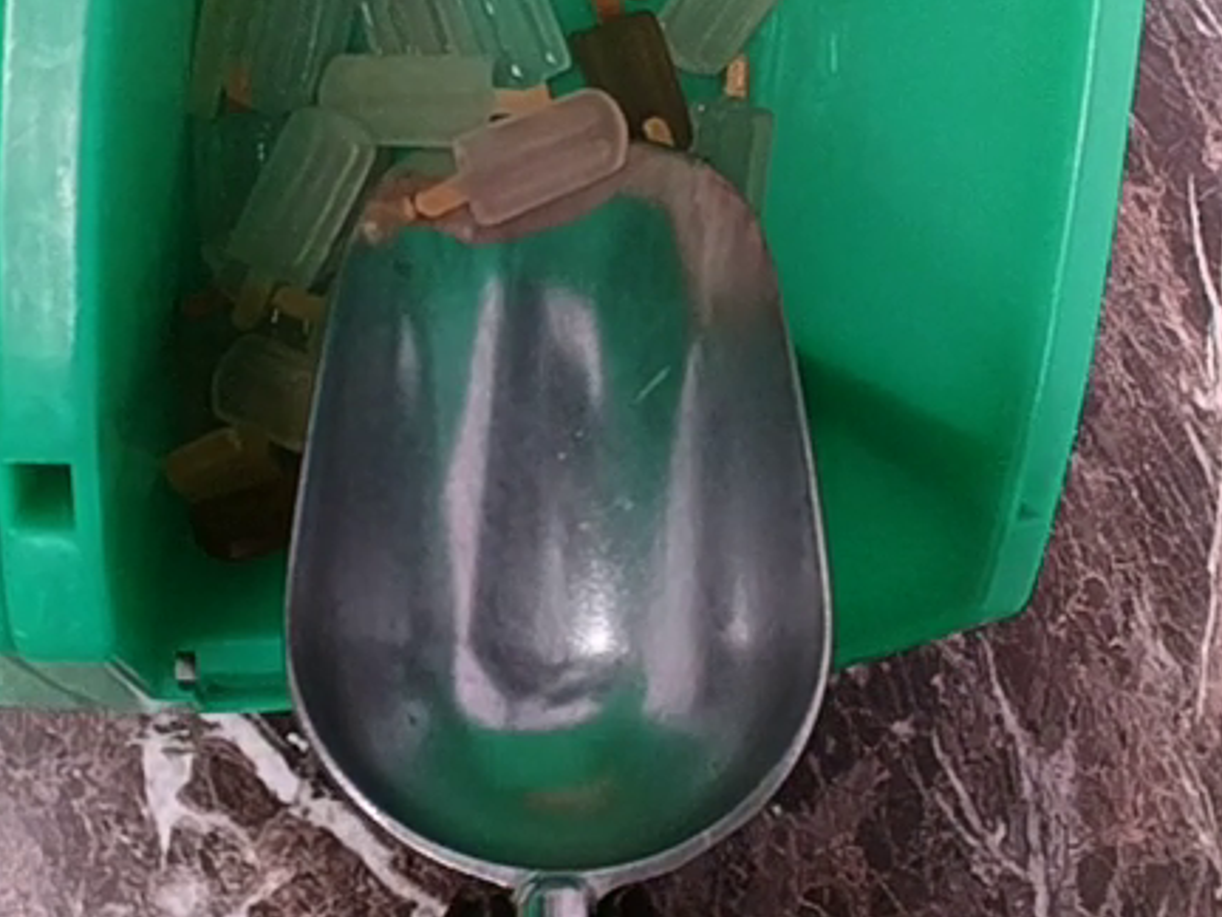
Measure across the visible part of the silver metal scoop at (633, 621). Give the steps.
Actual size ≈ 6.0 cm
Endpoints: (289, 671), (827, 594)
Size in the image = √((827 - 289)² + (671 - 594)²) = 543 px
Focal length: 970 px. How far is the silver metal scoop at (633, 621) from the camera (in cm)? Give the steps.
Distance = focal length × actual size / size in the image = 970 × 6.0 / 543 = 10.7 cm
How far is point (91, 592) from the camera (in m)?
0.085
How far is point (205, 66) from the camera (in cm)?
13.3
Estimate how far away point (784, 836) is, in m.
0.178
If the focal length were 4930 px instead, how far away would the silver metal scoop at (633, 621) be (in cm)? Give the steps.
Distance = focal length × actual size / size in the image = 4930 × 6.0 / 543 = 54.5 cm
